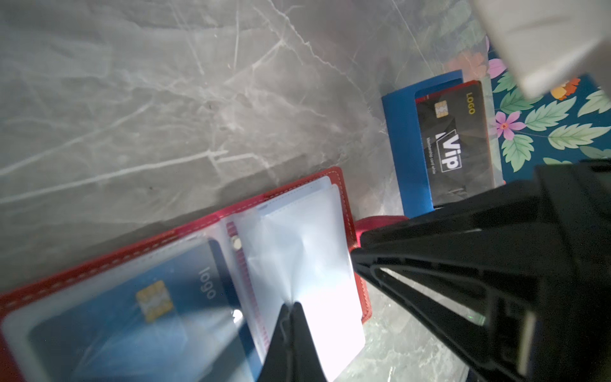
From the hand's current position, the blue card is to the left.
